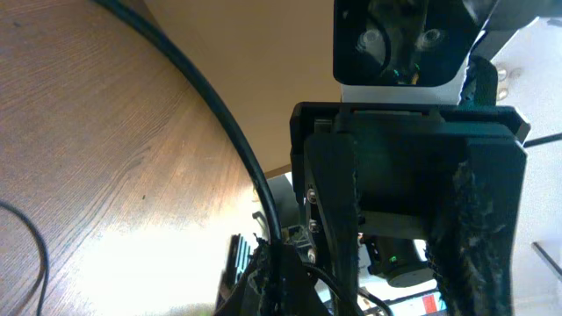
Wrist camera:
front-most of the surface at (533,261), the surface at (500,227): surface at (500,227)
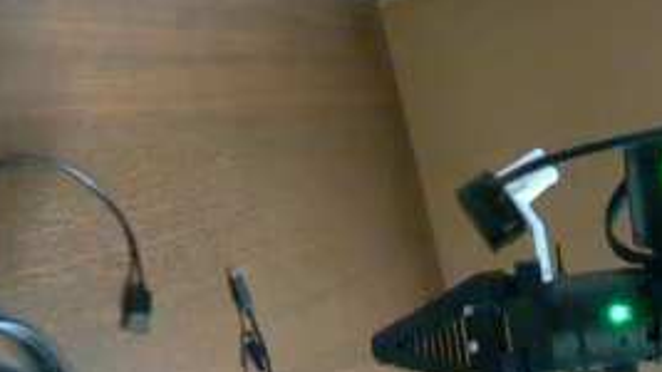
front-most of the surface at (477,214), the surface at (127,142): surface at (477,214)
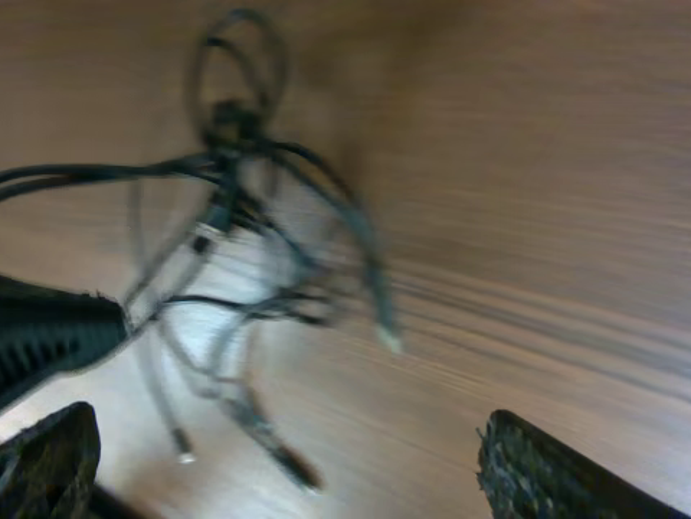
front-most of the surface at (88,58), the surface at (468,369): surface at (468,369)
